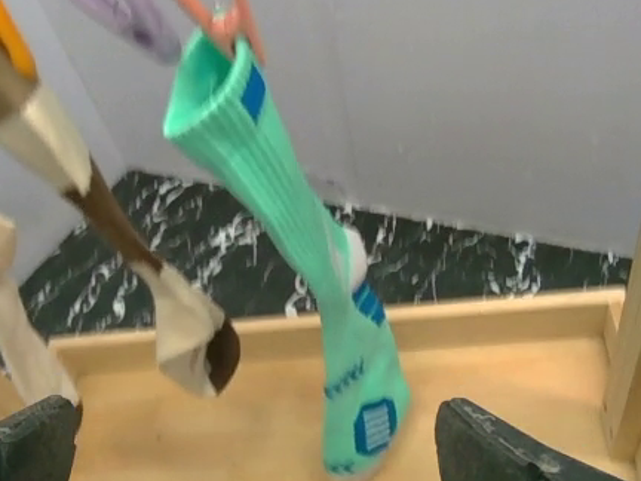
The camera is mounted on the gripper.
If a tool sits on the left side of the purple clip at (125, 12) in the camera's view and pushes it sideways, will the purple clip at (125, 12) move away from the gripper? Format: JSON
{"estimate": "no"}

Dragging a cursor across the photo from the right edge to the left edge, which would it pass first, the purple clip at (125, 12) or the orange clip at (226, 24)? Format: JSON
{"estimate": "the orange clip"}

